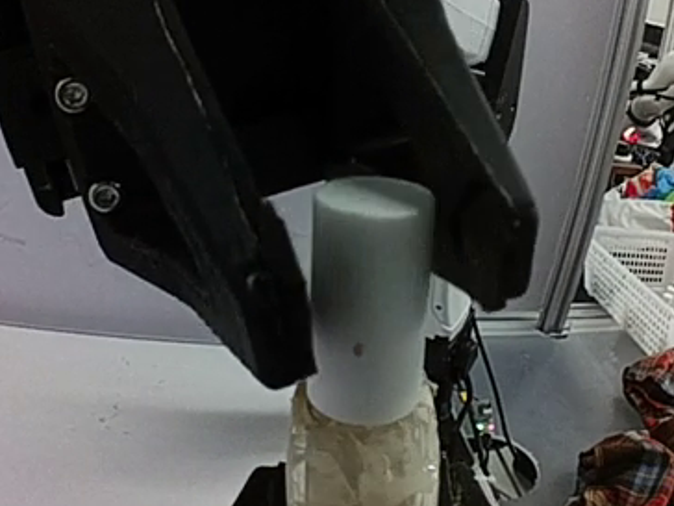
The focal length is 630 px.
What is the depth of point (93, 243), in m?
0.72
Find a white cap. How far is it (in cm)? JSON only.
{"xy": [371, 223], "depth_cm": 7.5}
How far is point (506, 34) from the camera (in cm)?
43.2
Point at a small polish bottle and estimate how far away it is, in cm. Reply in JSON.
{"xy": [363, 456], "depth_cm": 8.0}
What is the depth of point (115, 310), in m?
0.76
